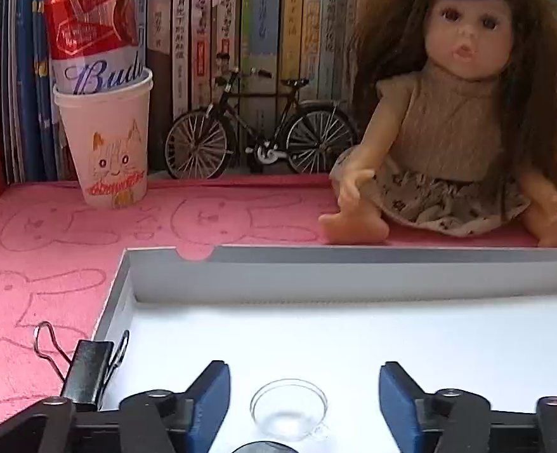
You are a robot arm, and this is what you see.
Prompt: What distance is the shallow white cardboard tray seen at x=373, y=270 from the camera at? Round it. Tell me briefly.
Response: 10 inches or so.

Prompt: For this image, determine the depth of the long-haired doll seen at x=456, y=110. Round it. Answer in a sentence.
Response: It's about 13 inches away.

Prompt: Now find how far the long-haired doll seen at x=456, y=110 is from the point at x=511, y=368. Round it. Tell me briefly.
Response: Just about 8 inches.

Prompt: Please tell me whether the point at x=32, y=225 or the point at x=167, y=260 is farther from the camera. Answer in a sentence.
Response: The point at x=32, y=225 is the farther one.

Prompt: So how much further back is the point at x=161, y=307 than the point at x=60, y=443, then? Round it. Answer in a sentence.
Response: The point at x=161, y=307 is 7 inches farther back.

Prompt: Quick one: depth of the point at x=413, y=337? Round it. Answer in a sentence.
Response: That's 9 inches.

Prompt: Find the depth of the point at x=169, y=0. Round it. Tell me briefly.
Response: Approximately 15 inches.

